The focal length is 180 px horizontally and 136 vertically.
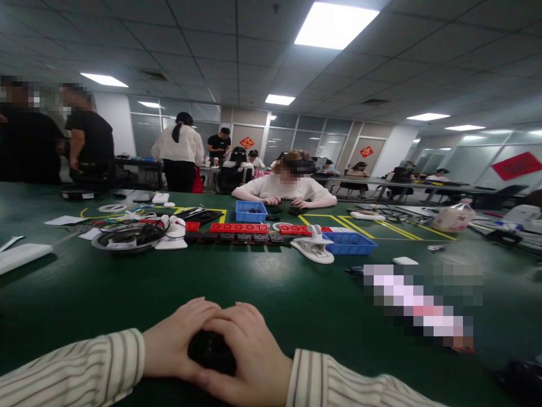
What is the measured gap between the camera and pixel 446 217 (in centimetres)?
93.6

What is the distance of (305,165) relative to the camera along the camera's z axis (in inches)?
38.76

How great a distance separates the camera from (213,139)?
3.43m

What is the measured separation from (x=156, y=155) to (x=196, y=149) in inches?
19.55

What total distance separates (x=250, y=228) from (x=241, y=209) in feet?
0.94

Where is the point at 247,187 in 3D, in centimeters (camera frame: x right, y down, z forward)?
(-15.8, -14.0, 115.0)

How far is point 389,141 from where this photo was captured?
662.8 centimetres

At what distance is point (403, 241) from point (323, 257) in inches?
16.79

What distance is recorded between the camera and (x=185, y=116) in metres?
1.81

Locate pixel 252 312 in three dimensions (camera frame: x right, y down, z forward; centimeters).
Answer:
(-2.6, 20.3, 24.1)

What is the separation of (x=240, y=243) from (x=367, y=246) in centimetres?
39.0

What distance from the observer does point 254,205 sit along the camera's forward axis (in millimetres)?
888

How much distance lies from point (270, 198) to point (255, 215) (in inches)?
11.07

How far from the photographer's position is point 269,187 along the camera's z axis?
3.876 ft

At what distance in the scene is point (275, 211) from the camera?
91.0 cm

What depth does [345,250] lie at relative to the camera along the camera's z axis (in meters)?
0.57

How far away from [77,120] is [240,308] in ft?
7.42

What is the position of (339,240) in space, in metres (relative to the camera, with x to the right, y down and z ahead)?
(0.232, 0.174, 0.643)
